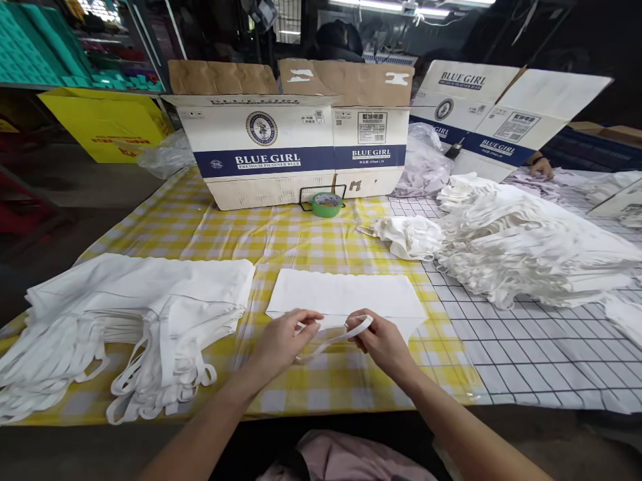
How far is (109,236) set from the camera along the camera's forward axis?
51.8 centimetres

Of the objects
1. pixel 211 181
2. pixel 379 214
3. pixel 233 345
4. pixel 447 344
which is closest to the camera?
pixel 233 345

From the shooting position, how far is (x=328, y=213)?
0.660 m

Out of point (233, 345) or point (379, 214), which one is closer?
point (233, 345)

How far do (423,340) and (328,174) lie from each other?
0.590 metres

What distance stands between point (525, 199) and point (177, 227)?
0.844 metres

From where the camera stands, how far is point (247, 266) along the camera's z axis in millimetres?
448

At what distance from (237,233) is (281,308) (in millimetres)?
302

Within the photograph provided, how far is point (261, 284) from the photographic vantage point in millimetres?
465

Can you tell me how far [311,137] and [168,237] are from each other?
0.519 meters

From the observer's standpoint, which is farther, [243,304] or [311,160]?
[311,160]

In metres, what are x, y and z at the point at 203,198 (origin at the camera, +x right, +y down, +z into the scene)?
(-0.393, -0.190, 0.702)

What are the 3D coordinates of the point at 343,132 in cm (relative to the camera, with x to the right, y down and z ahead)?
(6.2, -40.0, 57.4)

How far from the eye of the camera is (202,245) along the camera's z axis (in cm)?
53.7

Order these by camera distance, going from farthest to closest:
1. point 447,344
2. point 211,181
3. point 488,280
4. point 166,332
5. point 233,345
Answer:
1. point 211,181
2. point 488,280
3. point 447,344
4. point 233,345
5. point 166,332

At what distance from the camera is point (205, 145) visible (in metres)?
0.504

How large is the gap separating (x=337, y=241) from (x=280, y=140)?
389mm

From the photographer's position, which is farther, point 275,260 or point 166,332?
point 275,260

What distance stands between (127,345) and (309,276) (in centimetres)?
34.2

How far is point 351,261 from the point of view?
1.770ft

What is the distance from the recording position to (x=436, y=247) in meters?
0.525

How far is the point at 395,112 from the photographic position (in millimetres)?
582

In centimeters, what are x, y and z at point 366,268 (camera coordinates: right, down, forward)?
(11.1, 9.2, 52.6)
